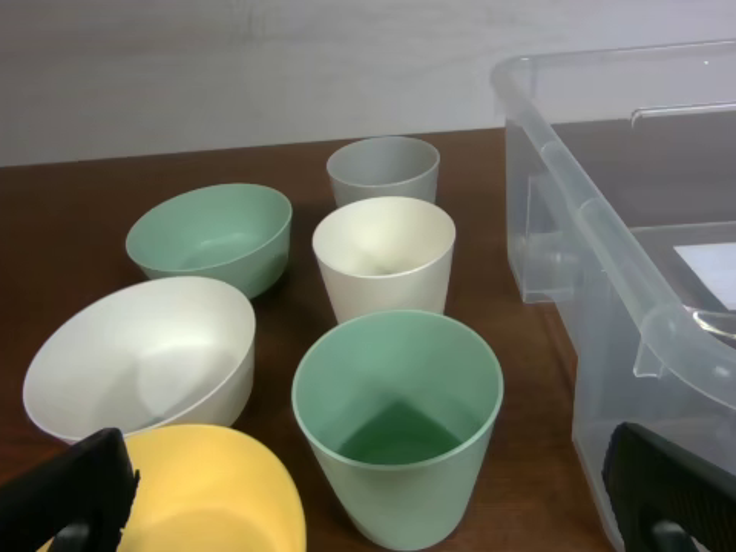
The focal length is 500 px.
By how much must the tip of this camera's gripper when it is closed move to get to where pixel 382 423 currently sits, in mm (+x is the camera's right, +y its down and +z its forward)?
(7, 39, 151)

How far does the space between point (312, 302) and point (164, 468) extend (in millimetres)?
159

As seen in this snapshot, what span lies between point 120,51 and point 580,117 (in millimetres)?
489

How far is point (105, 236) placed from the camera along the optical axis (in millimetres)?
463

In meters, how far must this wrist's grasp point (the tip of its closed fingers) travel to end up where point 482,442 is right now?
0.090

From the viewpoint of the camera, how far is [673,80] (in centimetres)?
30.5

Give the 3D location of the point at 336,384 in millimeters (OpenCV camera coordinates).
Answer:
(-14, 47, 216)

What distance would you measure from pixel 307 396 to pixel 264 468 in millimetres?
41

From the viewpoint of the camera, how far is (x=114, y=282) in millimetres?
401

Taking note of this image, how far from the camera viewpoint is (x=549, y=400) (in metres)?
0.269

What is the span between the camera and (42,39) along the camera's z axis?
54.1 centimetres

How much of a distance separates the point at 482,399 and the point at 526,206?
130 mm

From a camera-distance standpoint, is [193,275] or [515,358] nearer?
[515,358]

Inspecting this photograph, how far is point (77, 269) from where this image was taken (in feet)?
1.390

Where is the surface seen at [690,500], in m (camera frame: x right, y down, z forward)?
(0.047, 0.033, 0.071)

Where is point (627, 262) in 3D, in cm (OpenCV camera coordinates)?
(7.8, -0.4, 14.8)

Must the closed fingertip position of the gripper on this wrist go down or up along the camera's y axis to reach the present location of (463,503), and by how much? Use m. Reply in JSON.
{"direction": "down", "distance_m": 0.060}

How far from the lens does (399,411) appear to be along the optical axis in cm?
24.3

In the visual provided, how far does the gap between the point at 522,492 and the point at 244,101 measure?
50.6 cm

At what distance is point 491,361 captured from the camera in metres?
0.194

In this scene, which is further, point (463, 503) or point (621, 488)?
point (463, 503)

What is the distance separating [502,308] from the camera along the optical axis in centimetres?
33.3

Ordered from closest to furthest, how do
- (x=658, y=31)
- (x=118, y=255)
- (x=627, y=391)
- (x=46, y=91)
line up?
(x=627, y=391)
(x=118, y=255)
(x=658, y=31)
(x=46, y=91)

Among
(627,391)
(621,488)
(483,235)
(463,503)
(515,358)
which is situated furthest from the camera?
(483,235)

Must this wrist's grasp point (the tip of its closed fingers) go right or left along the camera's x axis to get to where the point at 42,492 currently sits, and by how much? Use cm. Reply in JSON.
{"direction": "left", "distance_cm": 4.7}

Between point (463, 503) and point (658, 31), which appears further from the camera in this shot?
point (658, 31)

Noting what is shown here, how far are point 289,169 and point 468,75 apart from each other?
0.733 ft
